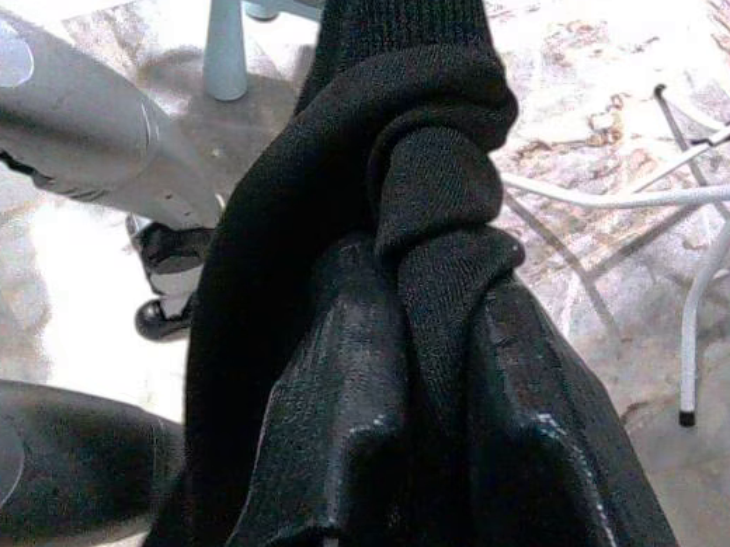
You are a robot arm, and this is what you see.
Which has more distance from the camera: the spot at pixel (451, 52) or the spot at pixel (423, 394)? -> spot at pixel (451, 52)
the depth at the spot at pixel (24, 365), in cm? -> 82.9
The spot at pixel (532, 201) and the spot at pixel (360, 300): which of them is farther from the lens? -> spot at pixel (532, 201)
